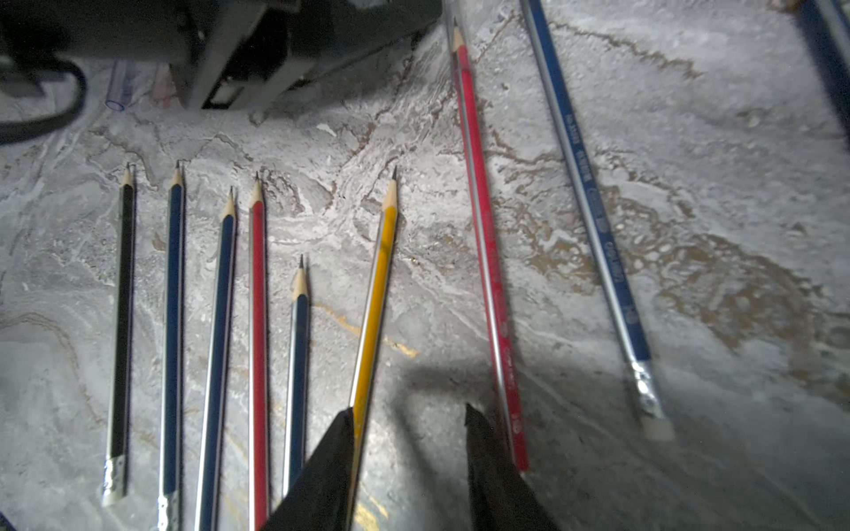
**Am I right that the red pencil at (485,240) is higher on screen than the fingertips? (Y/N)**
Y.

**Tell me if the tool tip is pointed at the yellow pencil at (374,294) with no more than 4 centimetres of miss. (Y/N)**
Y

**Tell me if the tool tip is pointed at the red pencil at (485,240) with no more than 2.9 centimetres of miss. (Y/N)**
N

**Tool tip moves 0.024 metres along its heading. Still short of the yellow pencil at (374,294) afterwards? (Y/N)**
Y

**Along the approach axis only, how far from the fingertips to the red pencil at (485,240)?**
41 millimetres in the pointing direction.

